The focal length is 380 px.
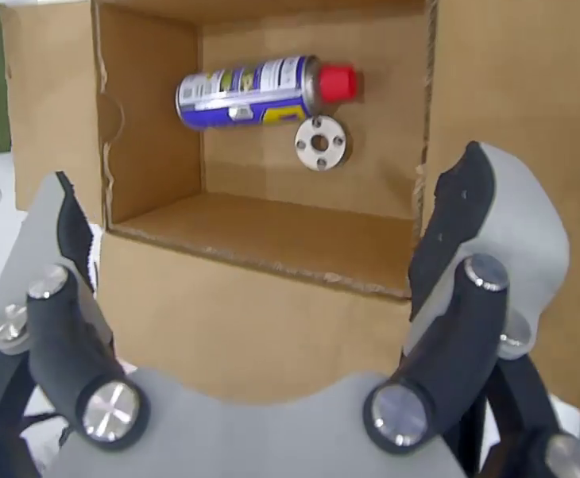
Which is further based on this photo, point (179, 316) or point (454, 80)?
point (179, 316)

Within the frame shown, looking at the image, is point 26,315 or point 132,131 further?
point 132,131

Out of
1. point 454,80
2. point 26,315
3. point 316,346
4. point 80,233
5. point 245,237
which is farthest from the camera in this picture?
point 245,237

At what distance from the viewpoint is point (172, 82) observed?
41.2 centimetres

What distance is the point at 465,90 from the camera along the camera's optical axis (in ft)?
0.665

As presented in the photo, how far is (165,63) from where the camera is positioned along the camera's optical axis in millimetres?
397

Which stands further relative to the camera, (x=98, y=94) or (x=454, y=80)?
(x=98, y=94)

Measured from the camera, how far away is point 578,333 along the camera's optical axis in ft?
0.570

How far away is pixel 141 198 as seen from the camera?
1.344 feet

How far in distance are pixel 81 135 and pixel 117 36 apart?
0.346ft

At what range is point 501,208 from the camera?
83 mm

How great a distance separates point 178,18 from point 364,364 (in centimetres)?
38.0

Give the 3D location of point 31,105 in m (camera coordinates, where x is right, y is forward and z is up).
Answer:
(-0.271, 0.356, 0.134)

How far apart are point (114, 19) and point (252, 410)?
0.390m

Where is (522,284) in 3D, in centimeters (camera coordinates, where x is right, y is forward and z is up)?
(4.7, 8.1, -0.9)

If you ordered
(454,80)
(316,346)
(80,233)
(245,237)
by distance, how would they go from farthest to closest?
1. (245,237)
2. (316,346)
3. (454,80)
4. (80,233)

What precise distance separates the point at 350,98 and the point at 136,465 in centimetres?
38.1

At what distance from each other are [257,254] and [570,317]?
8.59 inches

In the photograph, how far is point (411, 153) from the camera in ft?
1.246

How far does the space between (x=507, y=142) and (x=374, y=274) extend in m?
0.137

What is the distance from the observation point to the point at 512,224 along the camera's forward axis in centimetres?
8.2

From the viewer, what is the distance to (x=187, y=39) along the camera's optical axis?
0.415 metres

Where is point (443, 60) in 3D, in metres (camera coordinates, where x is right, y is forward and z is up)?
(0.088, 0.205, 0.100)
